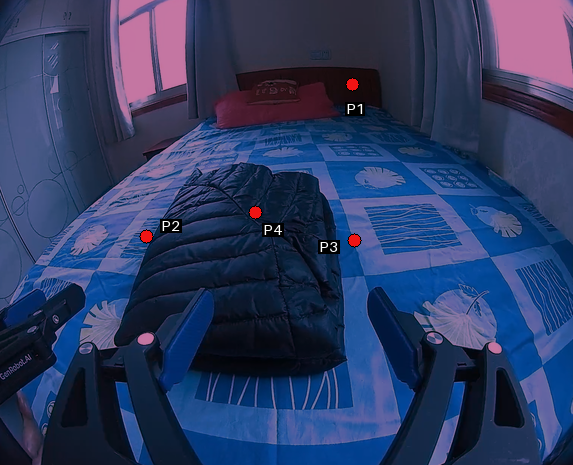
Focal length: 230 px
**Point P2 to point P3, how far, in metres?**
0.423 metres

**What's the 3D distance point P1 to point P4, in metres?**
1.787 metres

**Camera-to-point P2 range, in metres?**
0.438 metres

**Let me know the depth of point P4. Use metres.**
0.300 metres

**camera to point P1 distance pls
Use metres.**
1.536 metres

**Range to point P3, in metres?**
0.387 metres

